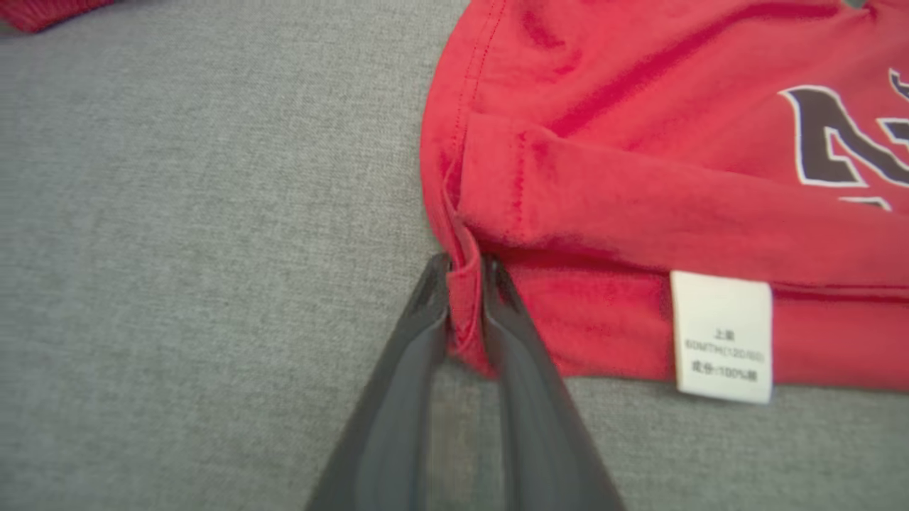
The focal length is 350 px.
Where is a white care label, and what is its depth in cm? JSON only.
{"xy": [724, 306], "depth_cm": 9.3}
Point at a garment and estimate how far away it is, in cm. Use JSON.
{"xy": [664, 135], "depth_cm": 12.6}
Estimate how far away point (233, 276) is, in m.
0.10
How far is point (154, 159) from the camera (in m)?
0.11
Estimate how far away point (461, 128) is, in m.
0.12
